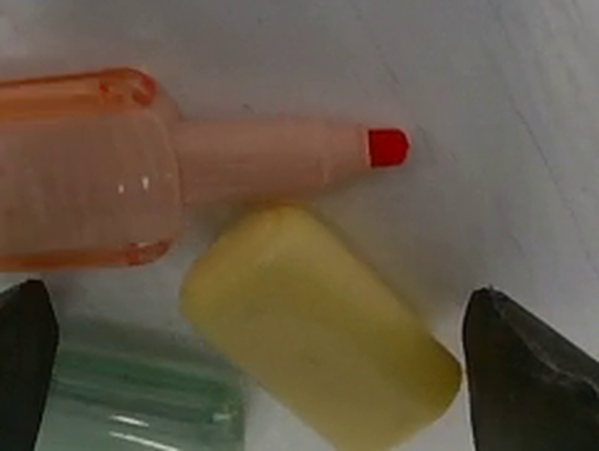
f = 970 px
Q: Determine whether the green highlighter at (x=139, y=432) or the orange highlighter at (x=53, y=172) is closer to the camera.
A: The orange highlighter
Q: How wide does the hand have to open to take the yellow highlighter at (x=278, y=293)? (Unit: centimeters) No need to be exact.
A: 2 centimeters
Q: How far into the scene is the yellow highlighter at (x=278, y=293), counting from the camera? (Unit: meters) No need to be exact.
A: 0.13 meters
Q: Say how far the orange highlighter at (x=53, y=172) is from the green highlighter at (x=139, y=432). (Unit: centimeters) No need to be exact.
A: 5 centimeters
